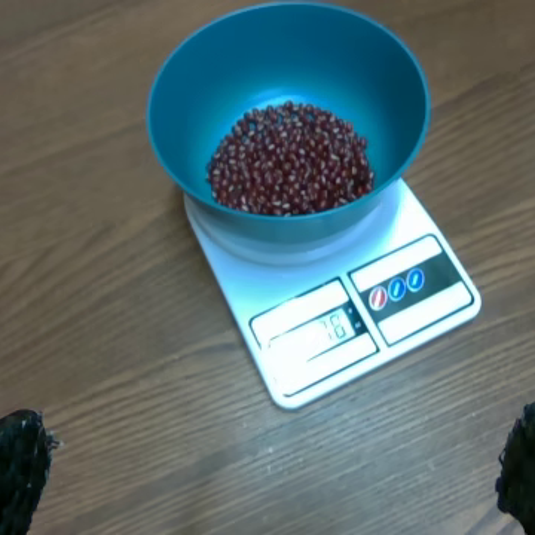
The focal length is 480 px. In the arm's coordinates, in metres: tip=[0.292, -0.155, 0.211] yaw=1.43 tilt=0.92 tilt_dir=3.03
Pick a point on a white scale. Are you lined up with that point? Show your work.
White scale: pixel (339, 299)
Where the gripper would land, going straight down: (297, 487)
Gap right in the image ~ 0.029 m
Gap up in the image ~ 0.112 m
Image right, in the arm's axes = (cos(yaw), sin(yaw)) = (cos(1.43), sin(1.43)) = (0.140, 0.990)
Image up, in the arm's axes = (-sin(yaw), cos(yaw)) = (-0.990, 0.140)
Move = gap right * image right + gap up * image up = 0.029 * (0.140, 0.990) + 0.112 * (-0.990, 0.140) = (-0.107, 0.044) m
New position = tip + move = (0.292, -0.155) + (-0.107, 0.044) = (0.185, -0.111) m
Length of the move = sqrt((-0.107)**2 + 0.044**2) = 0.116 m
Lined up (within 0.02 m)? 0.116 >= 0.02, so no
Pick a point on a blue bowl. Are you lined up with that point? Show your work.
Blue bowl: pixel (300, 52)
Where the gripper would land, going straight down: (297, 487)
Gap right in the image ~ 0.005 m
Gap up in the image ~ 0.277 m
Image right, in the arm's axes = (cos(yaw), sin(yaw)) = (cos(1.43), sin(1.43)) = (0.140, 0.990)
Image up, in the arm's axes = (-sin(yaw), cos(yaw)) = (-0.990, 0.140)
Move = gap right * image right + gap up * image up = 0.005 * (0.140, 0.990) + 0.277 * (-0.990, 0.140) = (-0.274, 0.044) m
New position = tip + move = (0.292, -0.155) + (-0.274, 0.044) = (0.018, -0.111) m
Length of the move = sqrt((-0.274)**2 + 0.044**2) = 0.278 m
Lined up (within 0.02 m)? 0.278 >= 0.02, so no
